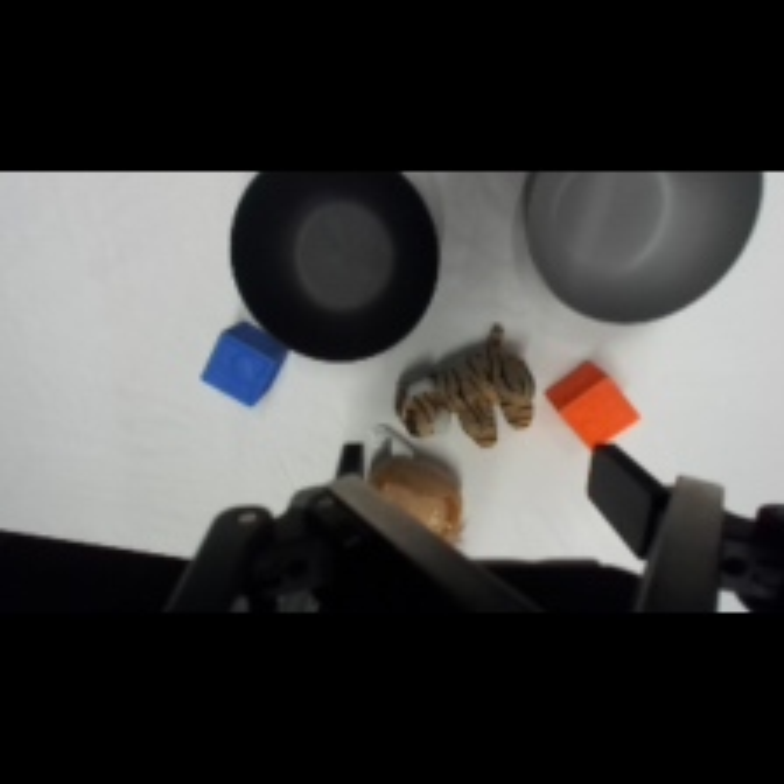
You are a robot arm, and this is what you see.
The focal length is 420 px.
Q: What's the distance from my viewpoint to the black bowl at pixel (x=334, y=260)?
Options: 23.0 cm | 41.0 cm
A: 41.0 cm
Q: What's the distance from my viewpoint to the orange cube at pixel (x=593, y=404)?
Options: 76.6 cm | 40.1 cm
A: 40.1 cm
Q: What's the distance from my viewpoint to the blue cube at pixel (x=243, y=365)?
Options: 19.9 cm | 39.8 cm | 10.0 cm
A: 39.8 cm
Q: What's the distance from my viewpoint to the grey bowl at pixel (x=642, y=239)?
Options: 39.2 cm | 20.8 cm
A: 39.2 cm
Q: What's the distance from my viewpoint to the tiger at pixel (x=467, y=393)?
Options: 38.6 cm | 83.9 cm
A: 38.6 cm
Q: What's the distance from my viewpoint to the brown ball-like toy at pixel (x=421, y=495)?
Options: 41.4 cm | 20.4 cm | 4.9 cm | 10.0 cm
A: 41.4 cm
